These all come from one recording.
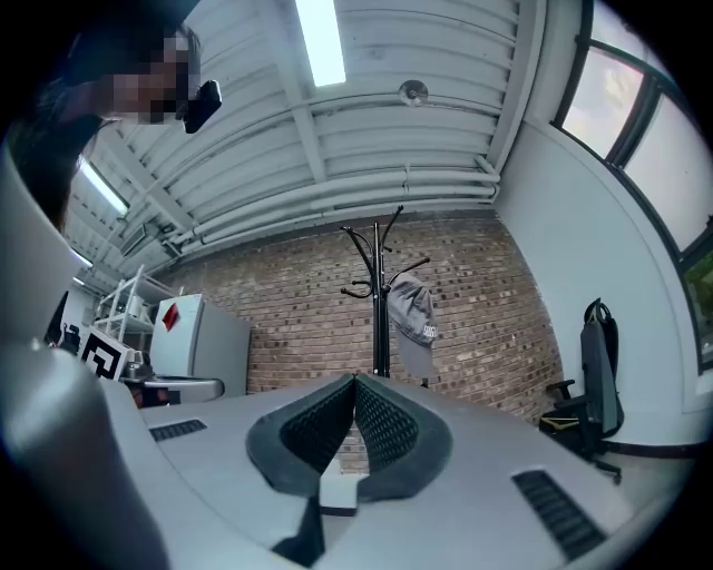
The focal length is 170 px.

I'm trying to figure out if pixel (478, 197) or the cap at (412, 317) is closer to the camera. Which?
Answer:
cap at (412, 317)
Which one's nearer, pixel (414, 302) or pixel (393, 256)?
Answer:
pixel (414, 302)
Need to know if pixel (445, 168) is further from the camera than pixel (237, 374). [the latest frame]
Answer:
yes
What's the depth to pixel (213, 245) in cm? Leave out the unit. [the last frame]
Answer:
173
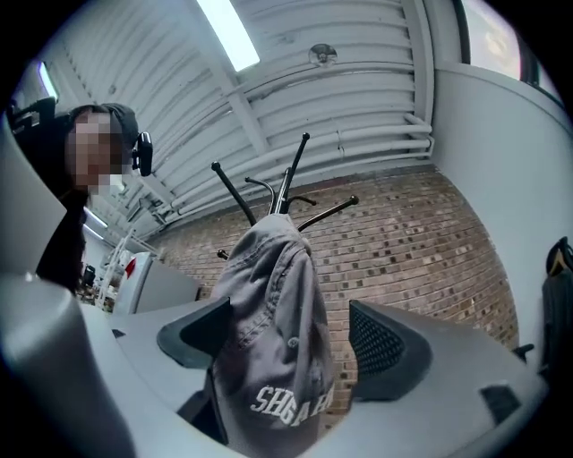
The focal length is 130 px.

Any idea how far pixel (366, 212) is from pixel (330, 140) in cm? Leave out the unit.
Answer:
71
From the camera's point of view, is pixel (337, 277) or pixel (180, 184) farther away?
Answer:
pixel (180, 184)
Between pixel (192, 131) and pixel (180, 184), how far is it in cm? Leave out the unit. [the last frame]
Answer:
95
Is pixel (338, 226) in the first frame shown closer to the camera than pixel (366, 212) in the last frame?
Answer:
no
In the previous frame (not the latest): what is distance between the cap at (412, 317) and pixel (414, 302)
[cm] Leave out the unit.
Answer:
4
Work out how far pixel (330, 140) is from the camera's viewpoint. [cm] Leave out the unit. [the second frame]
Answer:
106
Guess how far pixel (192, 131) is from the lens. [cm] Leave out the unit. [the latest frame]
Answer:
119
